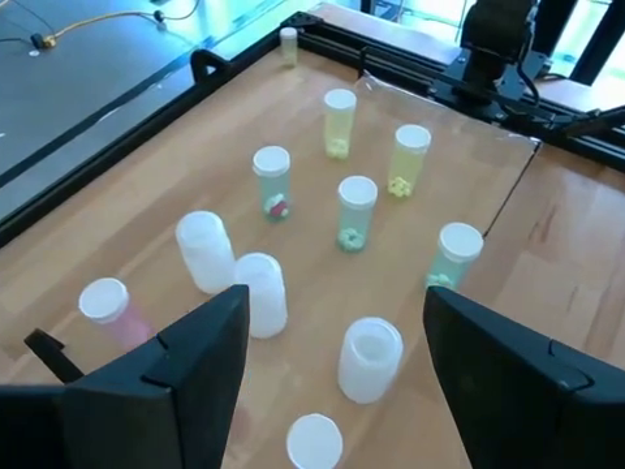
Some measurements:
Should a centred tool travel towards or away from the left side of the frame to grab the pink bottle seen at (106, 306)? towards
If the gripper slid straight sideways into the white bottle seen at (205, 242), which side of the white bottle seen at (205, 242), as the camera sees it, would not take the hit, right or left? left
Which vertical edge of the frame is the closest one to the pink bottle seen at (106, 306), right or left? left
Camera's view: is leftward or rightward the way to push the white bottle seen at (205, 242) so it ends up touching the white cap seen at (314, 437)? rightward
